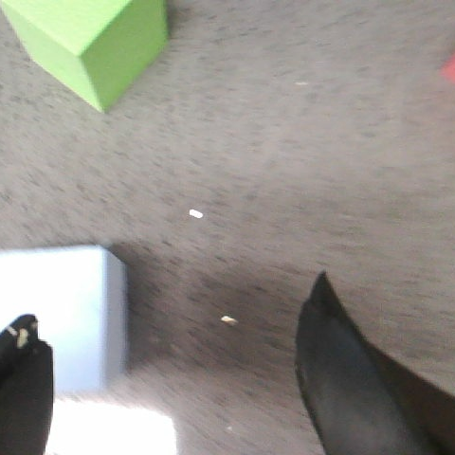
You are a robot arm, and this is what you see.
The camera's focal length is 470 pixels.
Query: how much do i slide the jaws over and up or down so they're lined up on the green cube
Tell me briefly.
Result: Slide 3.6 cm to the left and 6.9 cm up.
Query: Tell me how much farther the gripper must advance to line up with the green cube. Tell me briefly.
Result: That'd be 14.3 cm.
